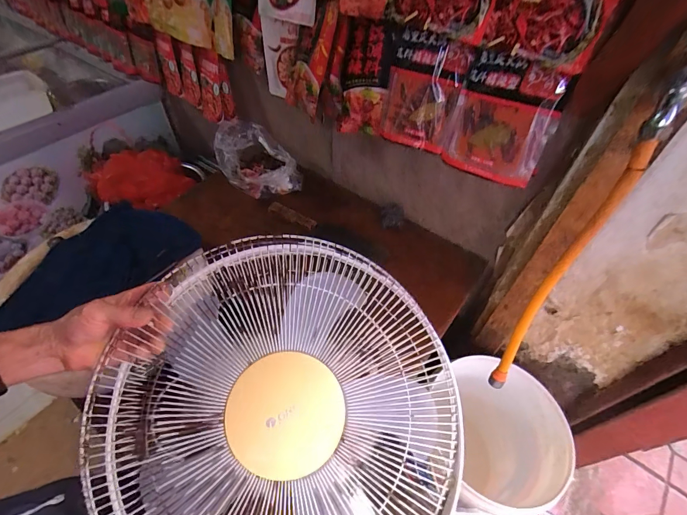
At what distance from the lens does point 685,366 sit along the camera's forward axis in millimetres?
587

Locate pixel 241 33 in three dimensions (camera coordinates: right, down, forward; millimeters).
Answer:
(-265, -578, 880)

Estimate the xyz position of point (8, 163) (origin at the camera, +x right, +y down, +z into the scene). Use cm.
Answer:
(-109.8, -30.6, 106.8)

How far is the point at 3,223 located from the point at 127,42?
776 mm

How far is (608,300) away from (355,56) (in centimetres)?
66.5

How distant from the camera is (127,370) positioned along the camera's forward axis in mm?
416

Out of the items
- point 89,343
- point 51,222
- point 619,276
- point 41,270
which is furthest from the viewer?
point 51,222

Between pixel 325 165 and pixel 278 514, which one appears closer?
pixel 278 514

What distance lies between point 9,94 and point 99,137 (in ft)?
1.150

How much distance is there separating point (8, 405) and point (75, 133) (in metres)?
1.074

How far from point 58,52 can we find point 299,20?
147.8 cm

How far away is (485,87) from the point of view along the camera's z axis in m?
0.592

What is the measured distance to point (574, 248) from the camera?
438mm

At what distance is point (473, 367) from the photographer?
0.846m

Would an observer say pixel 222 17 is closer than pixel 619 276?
No

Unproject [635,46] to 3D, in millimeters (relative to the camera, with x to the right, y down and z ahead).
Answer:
(350, -254, 437)

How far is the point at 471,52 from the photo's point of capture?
0.579 metres

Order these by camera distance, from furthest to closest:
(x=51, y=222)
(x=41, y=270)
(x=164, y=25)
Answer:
(x=51, y=222) > (x=164, y=25) > (x=41, y=270)

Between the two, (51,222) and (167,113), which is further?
(167,113)

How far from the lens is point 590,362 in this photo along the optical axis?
2.453ft

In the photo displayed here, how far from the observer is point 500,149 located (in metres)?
0.612

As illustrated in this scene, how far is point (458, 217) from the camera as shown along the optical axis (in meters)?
0.853

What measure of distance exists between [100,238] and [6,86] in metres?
0.963
